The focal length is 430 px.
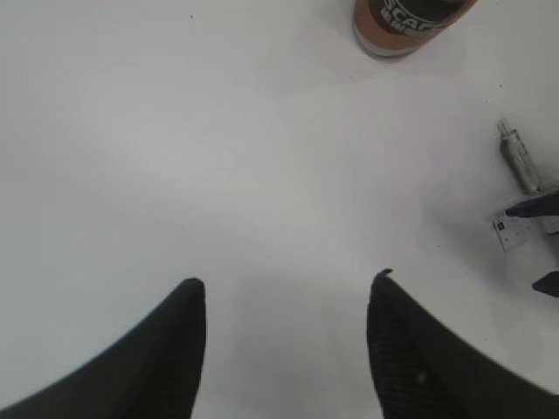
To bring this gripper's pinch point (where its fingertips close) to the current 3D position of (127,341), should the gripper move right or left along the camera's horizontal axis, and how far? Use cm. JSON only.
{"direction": "left", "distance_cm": 3.2}

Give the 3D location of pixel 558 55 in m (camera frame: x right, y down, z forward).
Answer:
(0.218, -0.109, 0.339)

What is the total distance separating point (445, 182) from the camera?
1.063 feet

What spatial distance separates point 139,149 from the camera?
0.291 m

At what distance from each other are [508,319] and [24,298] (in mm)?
344

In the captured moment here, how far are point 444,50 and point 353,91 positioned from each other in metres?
0.078

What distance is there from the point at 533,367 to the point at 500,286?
0.226 feet

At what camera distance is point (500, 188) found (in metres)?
0.331

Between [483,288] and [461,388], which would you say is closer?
[461,388]

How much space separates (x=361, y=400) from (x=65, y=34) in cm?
32.3

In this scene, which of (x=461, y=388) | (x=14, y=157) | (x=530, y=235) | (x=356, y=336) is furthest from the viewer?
(x=530, y=235)

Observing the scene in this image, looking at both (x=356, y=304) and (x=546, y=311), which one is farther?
(x=546, y=311)

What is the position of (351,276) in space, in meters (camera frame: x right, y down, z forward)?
(0.052, 0.059, 0.312)

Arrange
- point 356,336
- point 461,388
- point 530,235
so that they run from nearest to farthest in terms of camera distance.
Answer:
point 461,388 → point 356,336 → point 530,235

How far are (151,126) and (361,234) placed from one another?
0.545 ft

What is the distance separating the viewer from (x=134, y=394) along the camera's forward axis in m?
0.068

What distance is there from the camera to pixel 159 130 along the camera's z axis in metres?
0.293

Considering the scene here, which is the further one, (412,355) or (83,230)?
(83,230)

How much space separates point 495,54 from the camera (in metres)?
0.331

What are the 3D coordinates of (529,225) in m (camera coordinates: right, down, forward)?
(0.192, 0.024, 0.334)

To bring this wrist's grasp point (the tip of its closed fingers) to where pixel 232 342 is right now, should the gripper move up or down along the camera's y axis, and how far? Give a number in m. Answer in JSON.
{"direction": "down", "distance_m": 0.071}

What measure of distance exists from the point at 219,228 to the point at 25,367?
152 mm

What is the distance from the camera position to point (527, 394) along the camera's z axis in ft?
0.221

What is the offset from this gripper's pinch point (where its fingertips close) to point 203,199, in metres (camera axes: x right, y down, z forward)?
(-0.055, -0.029, 0.177)

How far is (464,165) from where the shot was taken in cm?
32.6

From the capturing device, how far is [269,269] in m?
0.304

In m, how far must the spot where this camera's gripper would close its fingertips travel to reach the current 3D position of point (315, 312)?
0.196
